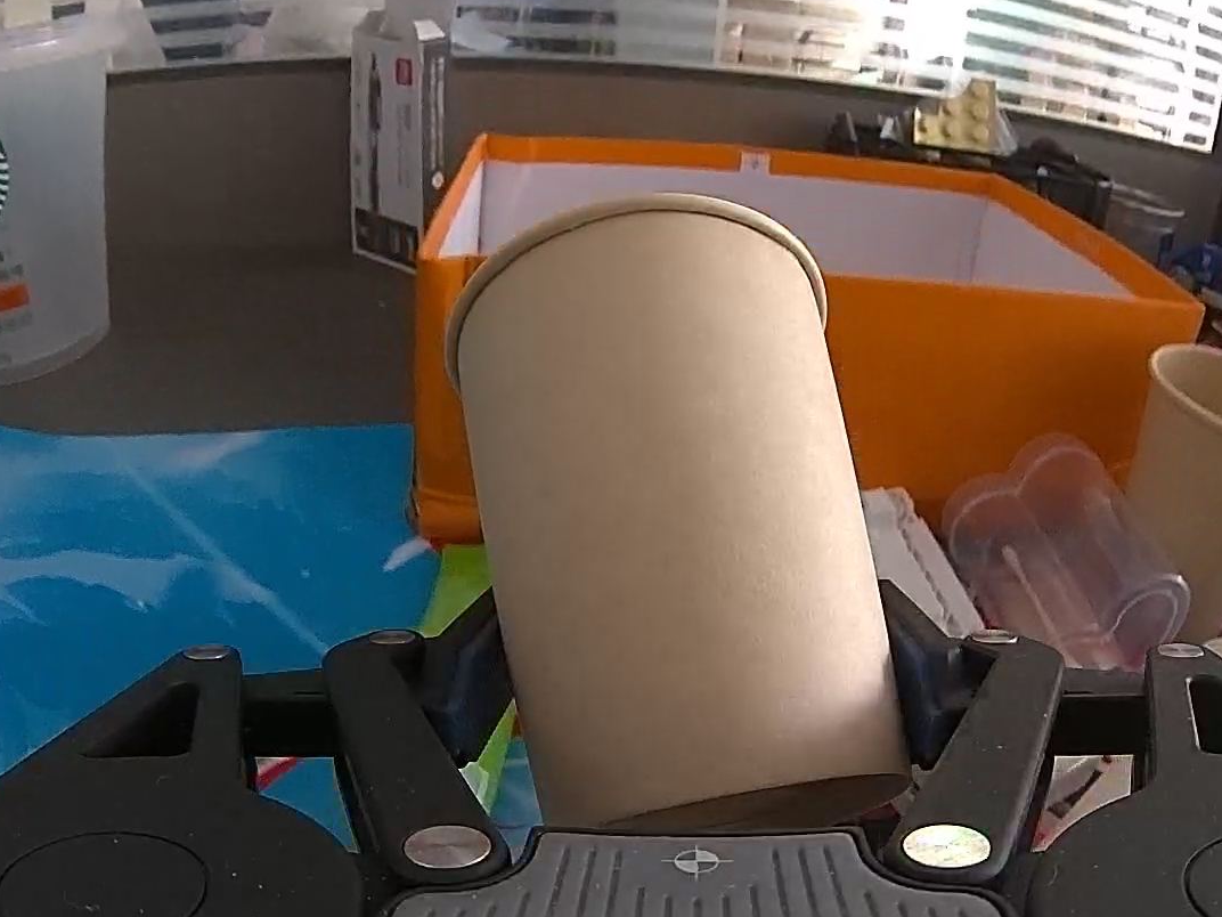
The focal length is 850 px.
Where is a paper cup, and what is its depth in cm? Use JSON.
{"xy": [687, 605], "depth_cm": 9.8}
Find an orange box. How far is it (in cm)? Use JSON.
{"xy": [985, 322], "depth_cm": 26.8}
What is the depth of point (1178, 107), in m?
0.62
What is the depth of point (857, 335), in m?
0.26
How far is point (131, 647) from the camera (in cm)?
21.1
